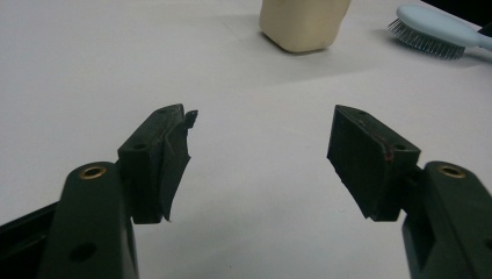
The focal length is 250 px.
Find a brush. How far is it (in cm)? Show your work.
Location: (431, 31)
Edges: (432, 55), (448, 16)
Apparent size = sqrt((448 - 432)^2 + (55 - 16)^2) = 42 px
Physical size: about 5.9 cm
Distance from the camera = focal length * physical size / apparent size = 250 * 5.9 / 42 = 35.1 cm
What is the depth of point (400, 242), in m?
0.150
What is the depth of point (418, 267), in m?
0.068
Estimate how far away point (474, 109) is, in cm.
27.5
